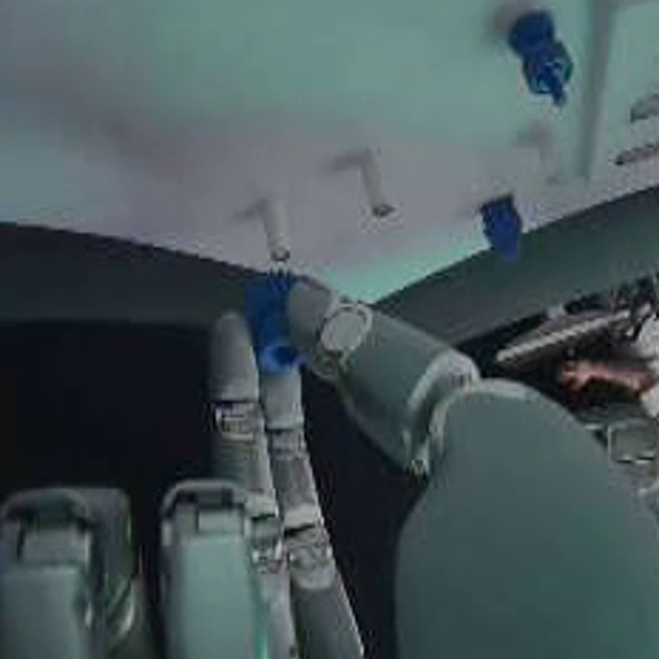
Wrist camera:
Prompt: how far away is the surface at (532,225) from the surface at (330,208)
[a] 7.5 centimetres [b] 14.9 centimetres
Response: b

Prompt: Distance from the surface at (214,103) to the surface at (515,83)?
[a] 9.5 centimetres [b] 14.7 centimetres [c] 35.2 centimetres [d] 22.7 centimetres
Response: a

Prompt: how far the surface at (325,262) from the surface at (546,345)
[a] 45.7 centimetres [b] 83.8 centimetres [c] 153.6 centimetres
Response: c

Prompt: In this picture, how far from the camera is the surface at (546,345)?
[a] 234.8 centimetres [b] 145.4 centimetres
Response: b

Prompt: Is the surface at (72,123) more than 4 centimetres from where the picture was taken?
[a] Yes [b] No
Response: a

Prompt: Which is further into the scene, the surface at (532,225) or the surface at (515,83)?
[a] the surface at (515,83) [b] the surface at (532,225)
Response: b

